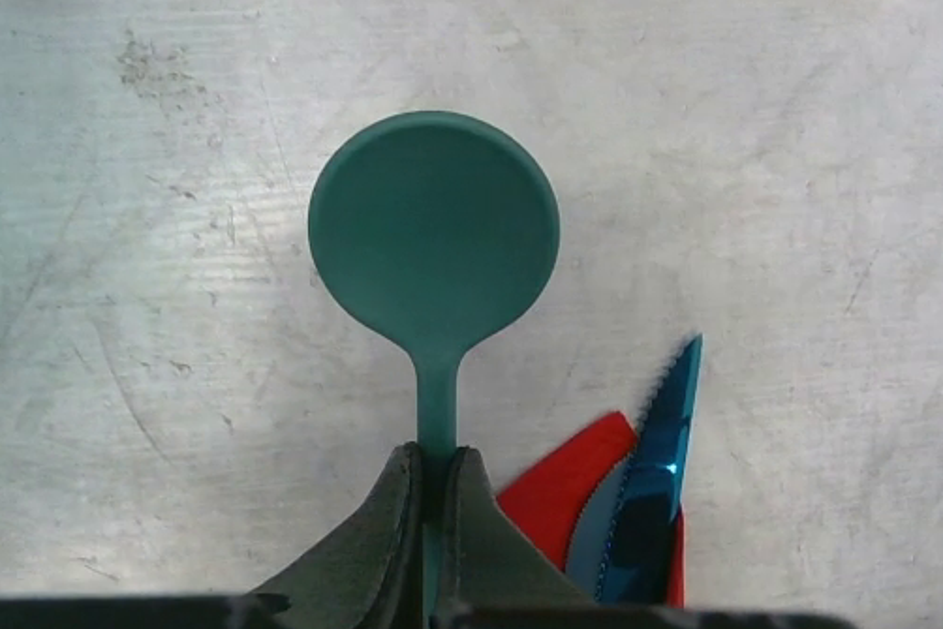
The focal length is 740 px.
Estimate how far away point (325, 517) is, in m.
0.184
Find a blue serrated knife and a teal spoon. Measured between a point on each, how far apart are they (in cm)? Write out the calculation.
Blue serrated knife: pixel (635, 564), depth: about 19.4 cm
Teal spoon: pixel (431, 209), depth: about 12.3 cm
Difference in the image plane: about 9.2 cm
Depth difference = 19.4 - 12.3 = 7.1 cm
Distance = sqrt(difference in the image plane^2 + depth difference^2) = sqrt(9.2^2 + 7.1^2) = 11.6 cm
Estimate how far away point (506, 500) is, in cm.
19.0
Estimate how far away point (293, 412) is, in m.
0.179
